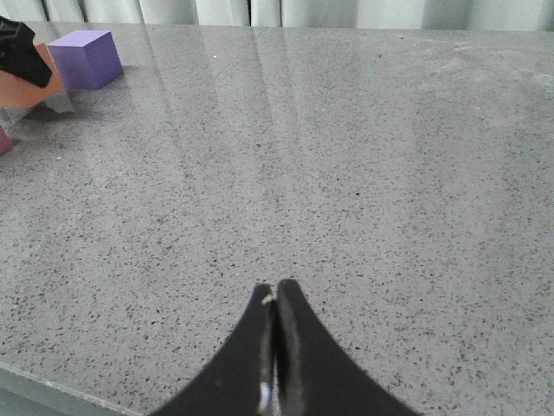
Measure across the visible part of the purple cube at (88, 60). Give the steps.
Physical span ≈ 8.6 cm
Edges: (75, 30), (100, 88)
Span in the image = sqrt((100 - 75)^2 + (88 - 30)^2) = 63 px
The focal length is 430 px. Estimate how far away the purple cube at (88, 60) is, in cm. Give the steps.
Depth = focal length * physical span / span in the image = 430 * 8.6 / 63 = 58.7 cm
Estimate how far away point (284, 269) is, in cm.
30.6
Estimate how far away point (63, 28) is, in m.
0.829
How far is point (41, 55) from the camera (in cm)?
49.9
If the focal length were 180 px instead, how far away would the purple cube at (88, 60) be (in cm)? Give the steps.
Depth = focal length * physical span / span in the image = 180 * 8.6 / 63 = 24.6 cm
